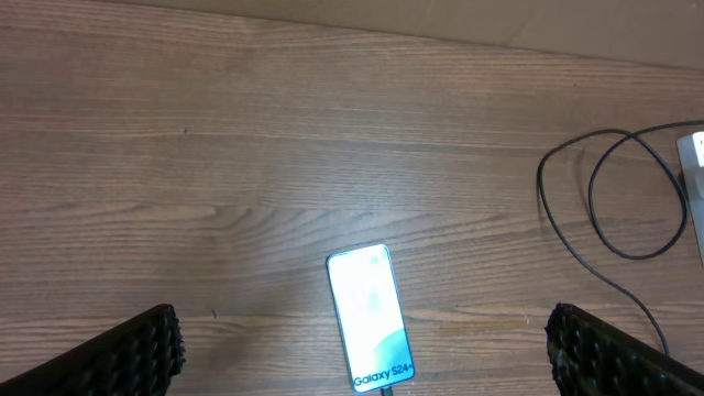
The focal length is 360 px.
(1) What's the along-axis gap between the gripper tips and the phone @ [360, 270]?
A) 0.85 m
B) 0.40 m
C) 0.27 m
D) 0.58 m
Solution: C
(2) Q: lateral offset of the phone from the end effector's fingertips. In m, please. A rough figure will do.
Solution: 0.01 m to the right
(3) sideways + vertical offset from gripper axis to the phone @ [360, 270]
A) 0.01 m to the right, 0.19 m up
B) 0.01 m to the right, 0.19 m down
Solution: B
